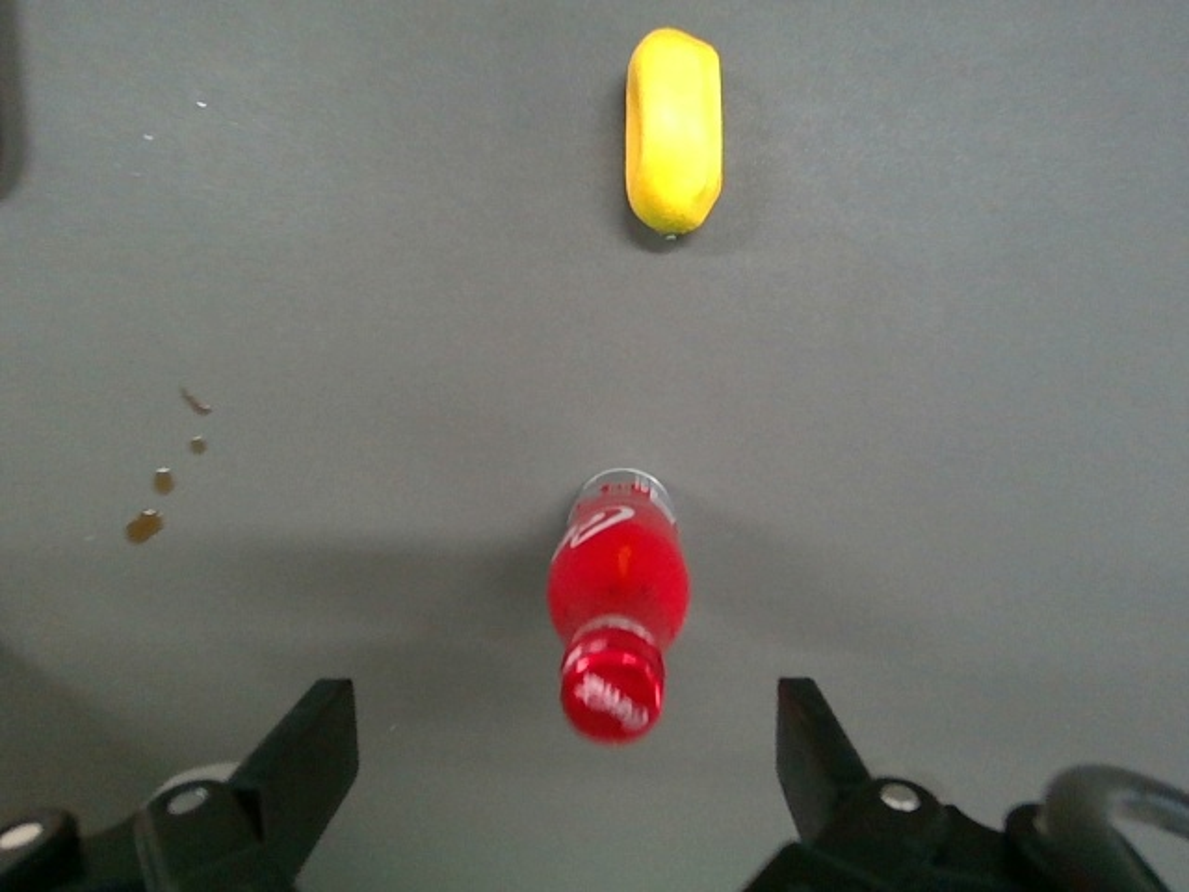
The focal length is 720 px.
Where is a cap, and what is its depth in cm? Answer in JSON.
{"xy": [614, 669], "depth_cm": 17.8}
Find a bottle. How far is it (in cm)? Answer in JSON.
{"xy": [617, 571], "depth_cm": 22.3}
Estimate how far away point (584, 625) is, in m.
0.199
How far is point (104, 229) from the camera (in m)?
0.351
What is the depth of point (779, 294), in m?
0.349
